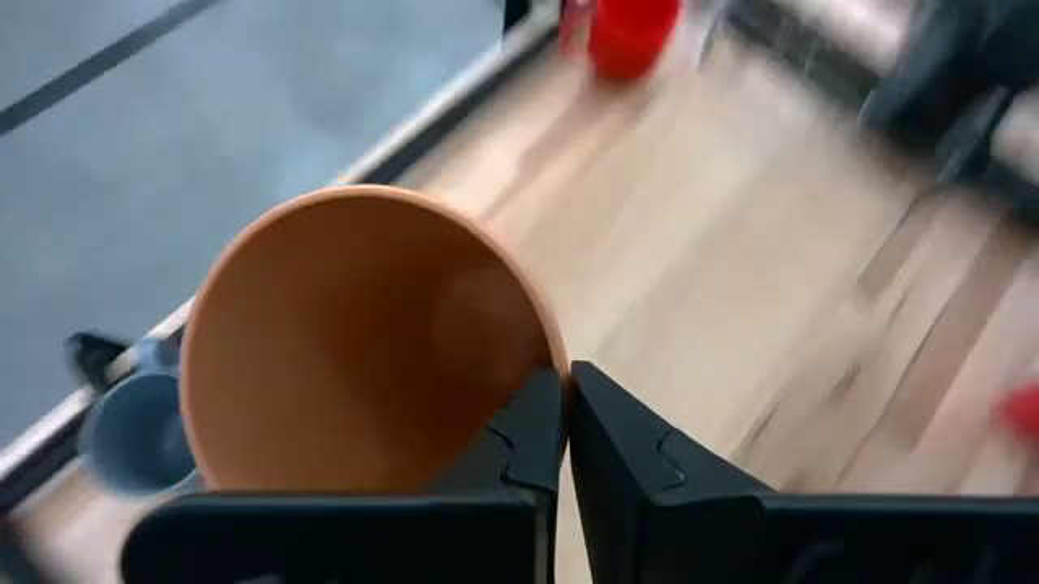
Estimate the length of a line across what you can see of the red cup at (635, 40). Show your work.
Physical span ≈ 7.7 cm
Edges: (590, 40), (666, 40)
Span in the image = 666 - 590 = 76 px
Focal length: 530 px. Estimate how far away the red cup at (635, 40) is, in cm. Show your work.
Depth = focal length × physical span / span in the image = 530 × 7.7 / 76 = 53.7 cm
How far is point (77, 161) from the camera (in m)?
1.429
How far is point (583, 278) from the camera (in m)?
0.506
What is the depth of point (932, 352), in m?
0.512
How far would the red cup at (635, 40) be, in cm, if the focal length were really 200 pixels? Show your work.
Depth = focal length × physical span / span in the image = 200 × 7.7 / 76 = 20.3 cm
